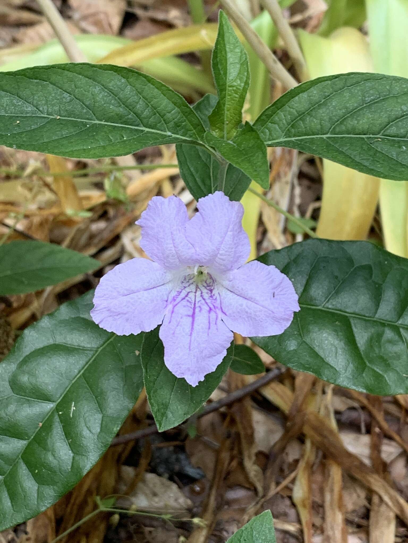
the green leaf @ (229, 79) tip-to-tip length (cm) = 3
